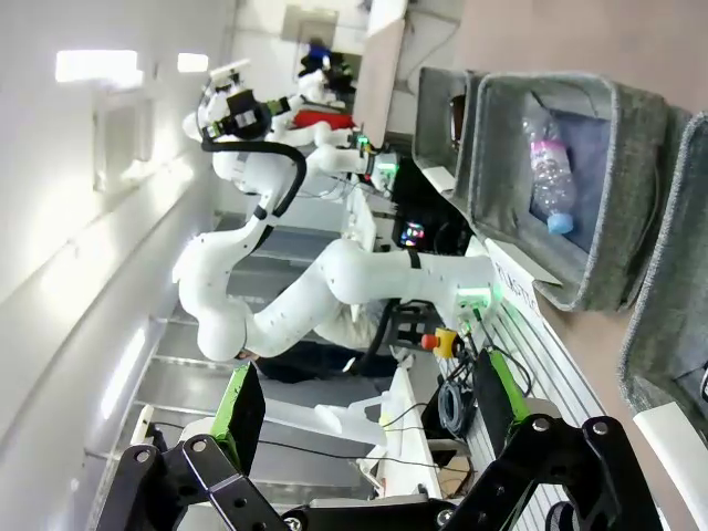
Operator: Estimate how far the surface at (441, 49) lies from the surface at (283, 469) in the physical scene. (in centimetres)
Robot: approx 342.2 centimetres
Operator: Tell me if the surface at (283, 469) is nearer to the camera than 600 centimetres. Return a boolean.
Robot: true
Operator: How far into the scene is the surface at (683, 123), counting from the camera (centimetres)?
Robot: Its depth is about 26.7 centimetres.
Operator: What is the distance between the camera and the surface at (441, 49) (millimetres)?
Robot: I'd say 2438 millimetres.
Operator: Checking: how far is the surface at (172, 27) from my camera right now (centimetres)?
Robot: Roughly 282.0 centimetres.
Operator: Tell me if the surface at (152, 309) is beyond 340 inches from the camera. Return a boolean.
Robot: false
